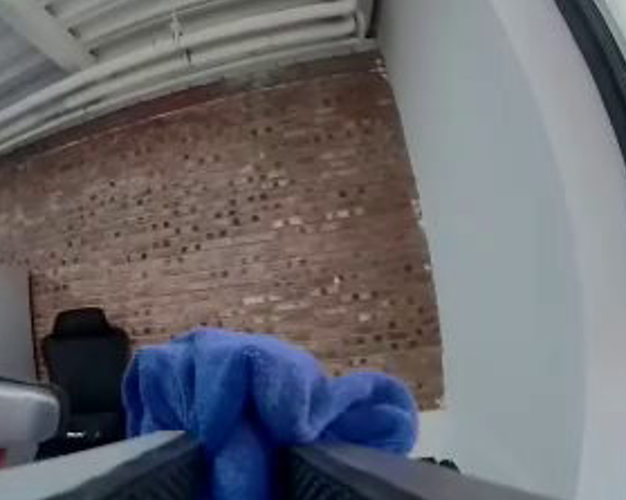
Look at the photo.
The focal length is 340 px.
The direct distance between point (28, 218) and the cloth @ (247, 480) works out to 293 cm.
The direct distance between point (250, 164) and point (191, 245) works out to 62 cm.
The direct distance between point (5, 209) and point (268, 357) works out to 317 cm.
The direct distance between point (207, 294) and point (438, 353) works out to 138 cm.
From where the picture was taken, point (268, 357) is about 9 cm away.
The range from the camera to point (250, 164) is 203 cm.
